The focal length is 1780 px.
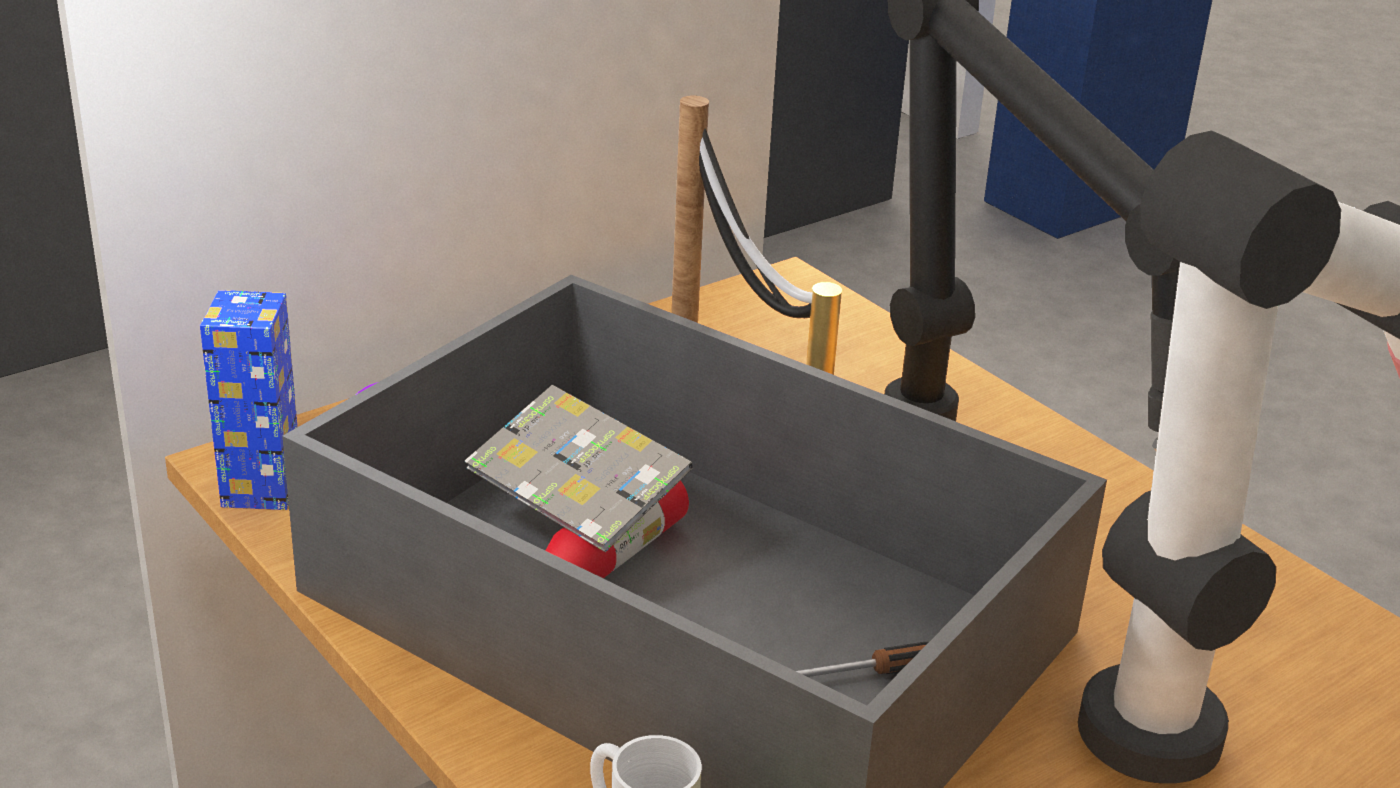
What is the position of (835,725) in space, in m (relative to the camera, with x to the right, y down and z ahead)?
(0.098, 0.241, 1.295)

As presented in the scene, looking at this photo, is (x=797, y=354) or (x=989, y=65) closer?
(x=989, y=65)

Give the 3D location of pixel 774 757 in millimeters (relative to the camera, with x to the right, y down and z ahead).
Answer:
(56, 275, 1349)

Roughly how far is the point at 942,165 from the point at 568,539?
1.780 feet

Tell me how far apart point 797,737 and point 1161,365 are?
47.4 centimetres

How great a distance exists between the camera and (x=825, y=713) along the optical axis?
1296mm

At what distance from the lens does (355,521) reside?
154.5 cm

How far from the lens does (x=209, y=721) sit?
212.4 centimetres

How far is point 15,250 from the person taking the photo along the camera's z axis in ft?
10.334

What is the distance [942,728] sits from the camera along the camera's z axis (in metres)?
1.407

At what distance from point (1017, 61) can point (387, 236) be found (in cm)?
73.0

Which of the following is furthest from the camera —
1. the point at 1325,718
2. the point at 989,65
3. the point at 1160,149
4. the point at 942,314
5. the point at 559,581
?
the point at 1160,149

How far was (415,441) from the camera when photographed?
1696 millimetres

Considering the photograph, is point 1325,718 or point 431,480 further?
point 431,480

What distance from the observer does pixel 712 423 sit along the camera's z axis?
5.874ft

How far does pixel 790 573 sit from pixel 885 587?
91mm

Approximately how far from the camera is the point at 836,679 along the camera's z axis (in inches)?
61.70
